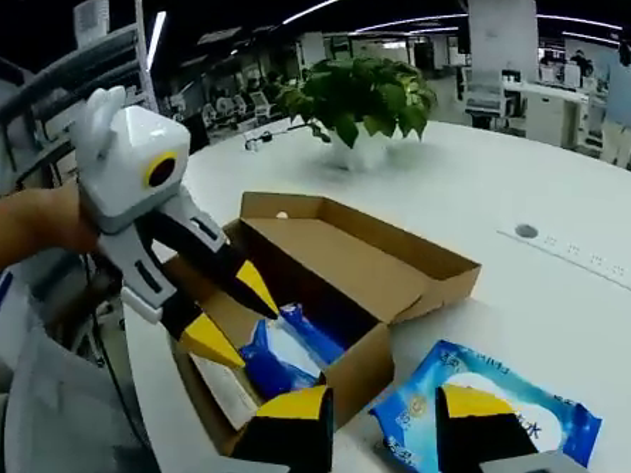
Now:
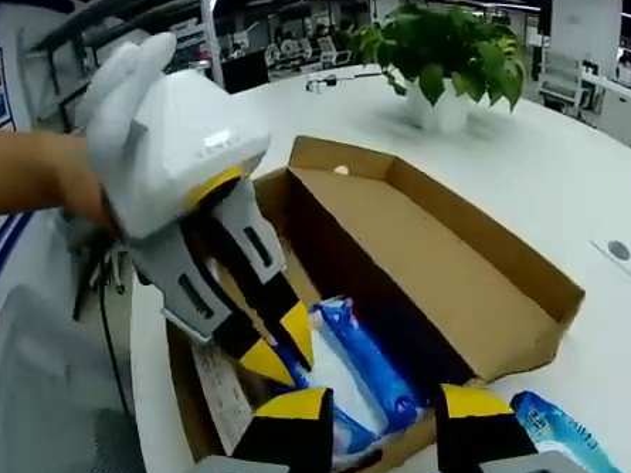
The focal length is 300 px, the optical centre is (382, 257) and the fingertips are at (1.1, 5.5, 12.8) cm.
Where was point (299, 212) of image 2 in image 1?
[256, 250]
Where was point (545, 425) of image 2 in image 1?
[458, 362]
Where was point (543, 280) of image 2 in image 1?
[440, 262]
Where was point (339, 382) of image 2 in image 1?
[297, 357]
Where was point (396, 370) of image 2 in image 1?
[336, 342]
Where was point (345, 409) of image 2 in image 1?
[303, 370]
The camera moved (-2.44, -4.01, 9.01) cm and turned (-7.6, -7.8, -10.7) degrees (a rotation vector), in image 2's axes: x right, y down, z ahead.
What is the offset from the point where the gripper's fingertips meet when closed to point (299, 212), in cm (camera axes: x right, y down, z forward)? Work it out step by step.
Match in image 1: (256, 250)
Lens distortion: small
Corrected for the turn = (256, 250) rotated by (7.6, 7.8, 10.7) degrees = (307, 192)
Disparity in y = 192 − 212 = -20 px
Pixels from centre = 192 − 257 = -65 px
Depth = (focal length × move down − pixels from centre × move ahead) / disparity = (300 × (-4.01) − (-65) × 9.01) / (-20) = (-1203 − (-585.65)) / (-20) = -617.35 / (-20) = 30.9 cm
Right of the camera ≈ -8.9 cm
Down from the camera ≈ -4.8 cm
From the fingertips = (right, down, depth) − fingertips = (-8.9, -4.8, 30.9) − (1.1, 5.5, 12.8) = (-10.0, -10.3, 18.1) cm
If I closed now, would that point be between the fingertips? no
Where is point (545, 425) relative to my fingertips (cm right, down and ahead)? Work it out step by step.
Match in image 1: (458, 362)
Lens distortion: too large to triangulate
Estimated depth ≈ 15.8 cm
Right of the camera ≈ 11.0 cm
Down from the camera ≈ 11.4 cm
From the fingertips = (right, down, depth) − fingertips = (11.0, 11.4, 15.8) − (1.1, 5.5, 12.8) = (9.9, 5.9, 3.0) cm
If I closed now, would that point be between the fingertips? no
